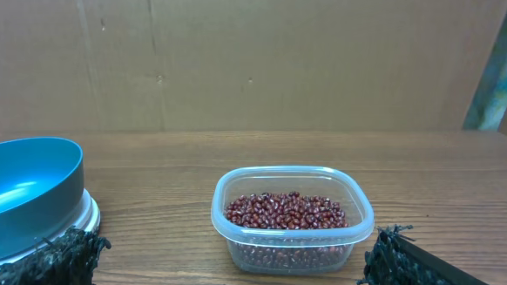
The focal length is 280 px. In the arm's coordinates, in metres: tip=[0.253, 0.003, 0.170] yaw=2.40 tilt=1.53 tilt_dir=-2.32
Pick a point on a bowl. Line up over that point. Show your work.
Bowl: at (22, 173)
Spot straight below the gripper: below the picture
Offset right in the picture ≈ -0.283 m
Offset up in the picture ≈ 0.238 m
Picture right, in the arm's axes = (cos(yaw), sin(yaw)) = (cos(2.40), sin(2.40)) = (-0.737, 0.675)
Picture up, in the arm's axes = (-sin(yaw), cos(yaw)) = (-0.675, -0.737)
Move = offset right × picture right + offset up × picture up = -0.283 × (-0.737, 0.675) + 0.238 × (-0.675, -0.737) = (0.048, -0.366) m
Goal = tip + move = (0.253, 0.003) + (0.048, -0.366) = (0.301, -0.363) m
Length of the move = √(0.048² + (-0.366)²) = 0.369 m
Lined up before the move (within 0.02 m)? 0.369 ≥ 0.02, so no
